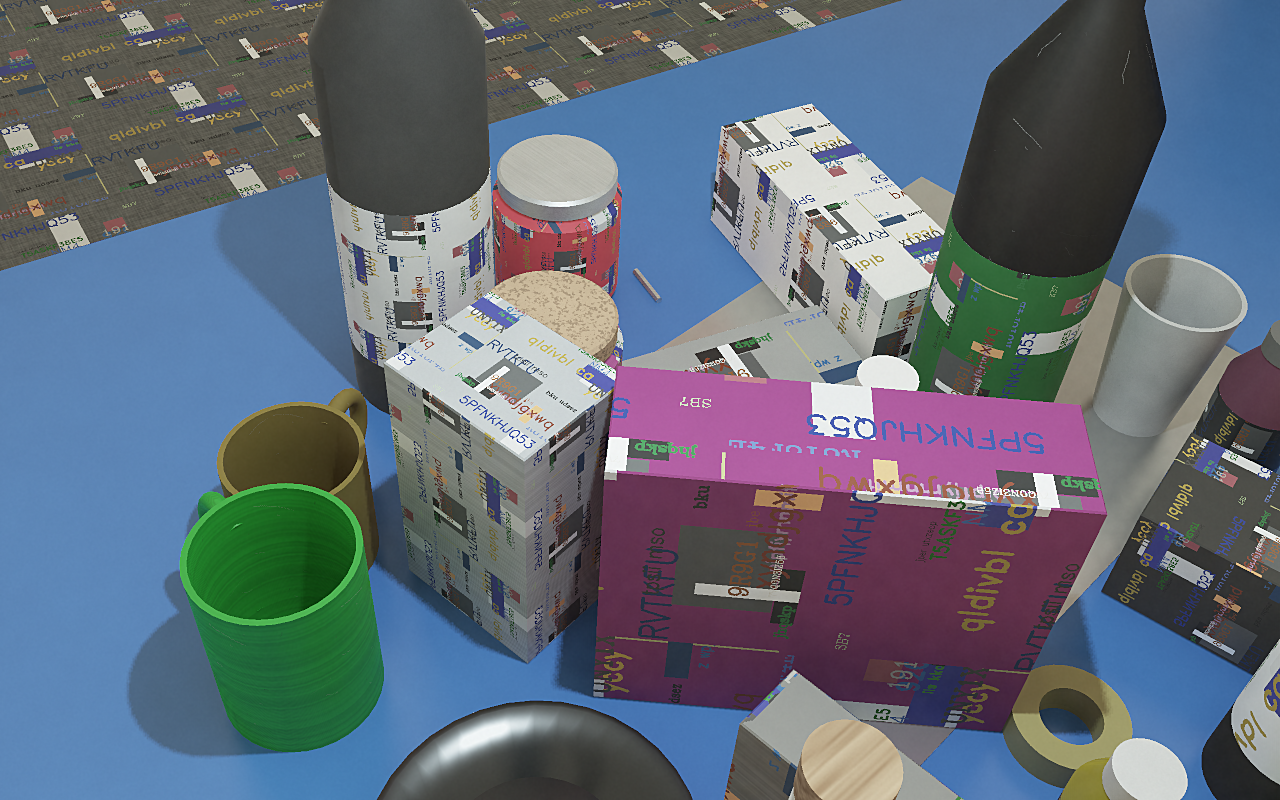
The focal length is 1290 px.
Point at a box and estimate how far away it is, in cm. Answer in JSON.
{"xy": [826, 227], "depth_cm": 80.1}
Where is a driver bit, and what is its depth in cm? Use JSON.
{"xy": [647, 285], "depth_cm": 87.2}
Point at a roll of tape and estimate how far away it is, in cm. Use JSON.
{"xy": [1072, 698], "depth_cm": 65.3}
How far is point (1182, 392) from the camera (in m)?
0.769
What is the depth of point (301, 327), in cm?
83.1
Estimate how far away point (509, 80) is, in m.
2.160
